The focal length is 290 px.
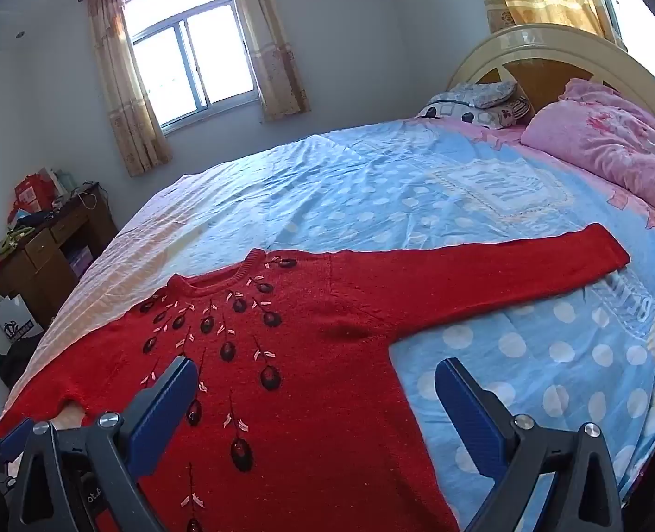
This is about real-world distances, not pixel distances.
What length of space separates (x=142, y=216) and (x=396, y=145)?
0.959m

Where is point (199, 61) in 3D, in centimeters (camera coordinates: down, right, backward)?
(-159.7, -96.1, -161.5)

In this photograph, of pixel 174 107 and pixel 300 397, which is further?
pixel 174 107

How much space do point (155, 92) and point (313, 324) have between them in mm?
2372

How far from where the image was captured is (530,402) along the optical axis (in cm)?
17.1

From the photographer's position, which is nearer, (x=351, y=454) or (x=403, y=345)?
(x=351, y=454)

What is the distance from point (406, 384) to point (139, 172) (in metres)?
2.325

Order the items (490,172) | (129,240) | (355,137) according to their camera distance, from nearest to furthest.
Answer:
1. (490,172)
2. (129,240)
3. (355,137)

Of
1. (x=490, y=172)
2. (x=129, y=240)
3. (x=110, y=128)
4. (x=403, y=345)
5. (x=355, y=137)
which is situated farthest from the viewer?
(x=110, y=128)

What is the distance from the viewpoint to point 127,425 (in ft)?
0.184

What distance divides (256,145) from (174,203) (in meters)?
1.326

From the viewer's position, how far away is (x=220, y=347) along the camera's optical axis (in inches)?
11.45

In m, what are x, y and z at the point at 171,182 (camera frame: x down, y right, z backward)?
(-0.683, -1.242, -1.980)

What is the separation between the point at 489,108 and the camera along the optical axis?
3.357 ft

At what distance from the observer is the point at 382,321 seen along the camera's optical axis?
0.901ft

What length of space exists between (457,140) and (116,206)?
248.3cm

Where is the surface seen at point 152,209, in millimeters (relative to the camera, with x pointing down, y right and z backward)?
(-230, -681, -952)

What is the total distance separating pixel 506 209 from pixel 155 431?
1.750ft

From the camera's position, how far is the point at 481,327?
0.250m

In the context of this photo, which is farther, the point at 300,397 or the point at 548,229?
the point at 548,229

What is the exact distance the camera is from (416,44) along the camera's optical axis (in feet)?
5.295

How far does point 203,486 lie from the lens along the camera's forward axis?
0.533 ft

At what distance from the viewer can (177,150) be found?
1879 millimetres
